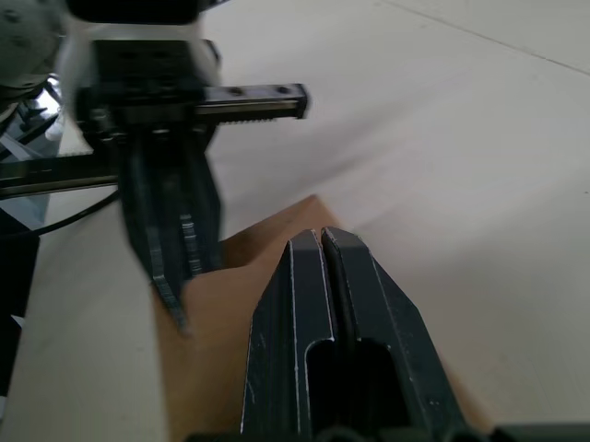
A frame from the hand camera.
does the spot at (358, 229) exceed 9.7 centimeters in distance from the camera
yes
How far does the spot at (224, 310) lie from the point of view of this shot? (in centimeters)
9.9 centimeters, roughly.
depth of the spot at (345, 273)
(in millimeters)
I'd estimate 72 millimeters.
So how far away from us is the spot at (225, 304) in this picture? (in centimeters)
10.0 centimeters from the camera.
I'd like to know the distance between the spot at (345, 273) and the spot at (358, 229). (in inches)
It comes to 4.5 inches.
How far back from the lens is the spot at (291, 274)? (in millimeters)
Somewhere near 71 millimeters.
